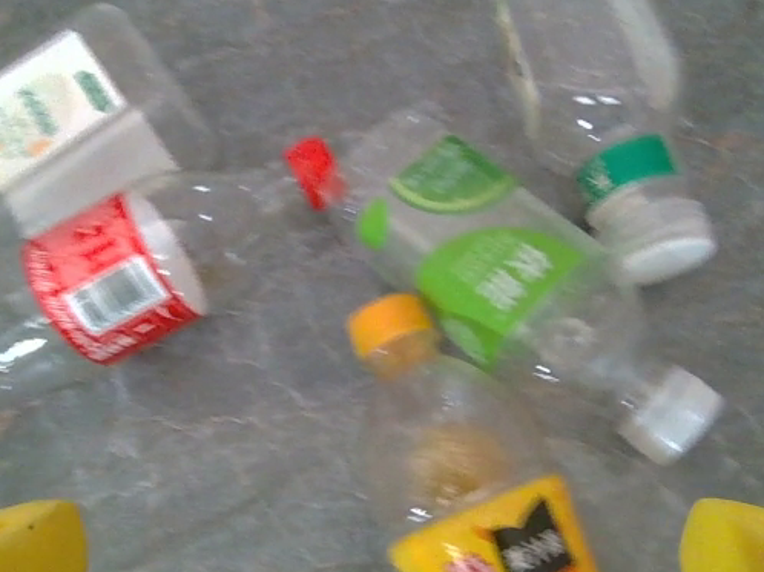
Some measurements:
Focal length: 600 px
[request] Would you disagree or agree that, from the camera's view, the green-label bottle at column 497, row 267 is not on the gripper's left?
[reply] agree
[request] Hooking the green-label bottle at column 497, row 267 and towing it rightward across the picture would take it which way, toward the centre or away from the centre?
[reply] away from the centre
